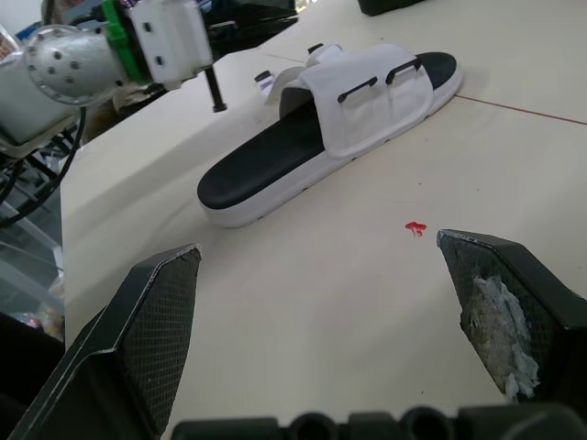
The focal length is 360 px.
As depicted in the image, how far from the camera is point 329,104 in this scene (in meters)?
0.257

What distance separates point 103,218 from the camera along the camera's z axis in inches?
14.93

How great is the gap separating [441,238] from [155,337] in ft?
0.258

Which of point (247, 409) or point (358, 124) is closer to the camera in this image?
point (247, 409)

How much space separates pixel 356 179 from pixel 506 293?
201 millimetres

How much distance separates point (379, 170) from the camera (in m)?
0.264

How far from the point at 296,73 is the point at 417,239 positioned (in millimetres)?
191

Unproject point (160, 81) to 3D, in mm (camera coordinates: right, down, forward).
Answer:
(-89, -95, 239)

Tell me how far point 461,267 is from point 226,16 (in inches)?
9.51

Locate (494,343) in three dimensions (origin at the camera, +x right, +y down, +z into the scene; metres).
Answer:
(0.042, 0.025, 0.075)

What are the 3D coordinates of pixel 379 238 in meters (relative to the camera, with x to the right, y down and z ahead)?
(0.052, 0.010, 0.220)

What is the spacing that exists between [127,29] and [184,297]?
0.748ft

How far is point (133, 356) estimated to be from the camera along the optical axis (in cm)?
6.3

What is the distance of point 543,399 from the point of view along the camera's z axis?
0.206 feet

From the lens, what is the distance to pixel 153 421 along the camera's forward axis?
0.221 feet

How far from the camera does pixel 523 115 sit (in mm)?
251

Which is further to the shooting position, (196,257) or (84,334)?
(196,257)

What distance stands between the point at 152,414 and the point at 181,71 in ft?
0.724

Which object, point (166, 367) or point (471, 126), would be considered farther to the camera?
point (471, 126)

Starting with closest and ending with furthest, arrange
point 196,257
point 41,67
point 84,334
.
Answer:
point 84,334
point 196,257
point 41,67

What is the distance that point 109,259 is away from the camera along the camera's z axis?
32.3cm

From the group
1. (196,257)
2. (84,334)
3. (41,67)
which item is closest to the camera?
(84,334)

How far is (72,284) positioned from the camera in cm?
31.7
